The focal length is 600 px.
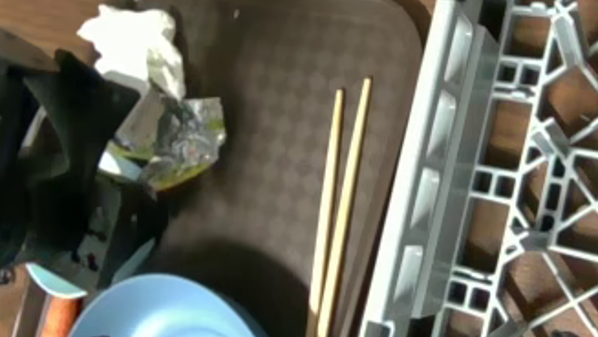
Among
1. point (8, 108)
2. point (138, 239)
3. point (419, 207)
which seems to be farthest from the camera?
point (138, 239)

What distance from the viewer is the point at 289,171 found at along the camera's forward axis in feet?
1.390

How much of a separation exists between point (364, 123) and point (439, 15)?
0.124 meters

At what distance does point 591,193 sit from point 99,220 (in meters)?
0.280

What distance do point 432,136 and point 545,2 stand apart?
11.7 centimetres

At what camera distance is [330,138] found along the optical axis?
406 millimetres

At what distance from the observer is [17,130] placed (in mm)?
291

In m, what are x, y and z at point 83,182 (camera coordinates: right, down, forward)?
(-0.126, 0.008, 0.356)

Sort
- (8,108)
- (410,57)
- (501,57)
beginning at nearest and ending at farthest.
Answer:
(8,108), (501,57), (410,57)

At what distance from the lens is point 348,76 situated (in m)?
0.408

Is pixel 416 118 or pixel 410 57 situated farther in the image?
pixel 410 57

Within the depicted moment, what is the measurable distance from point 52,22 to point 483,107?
0.427 m

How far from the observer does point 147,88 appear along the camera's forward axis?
435mm

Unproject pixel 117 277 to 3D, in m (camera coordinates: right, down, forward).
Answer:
(-0.126, 0.076, 0.426)

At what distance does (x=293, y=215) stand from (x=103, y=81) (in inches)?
5.99

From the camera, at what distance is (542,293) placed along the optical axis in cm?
32.9

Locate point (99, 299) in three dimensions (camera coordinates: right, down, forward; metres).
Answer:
(-0.141, 0.093, 0.432)

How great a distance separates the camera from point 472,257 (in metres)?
0.350

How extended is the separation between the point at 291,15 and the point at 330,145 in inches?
4.15

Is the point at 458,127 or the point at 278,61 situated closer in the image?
the point at 458,127

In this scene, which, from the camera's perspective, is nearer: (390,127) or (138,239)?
(390,127)

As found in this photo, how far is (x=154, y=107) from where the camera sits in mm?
443

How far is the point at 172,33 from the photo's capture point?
48.8 cm
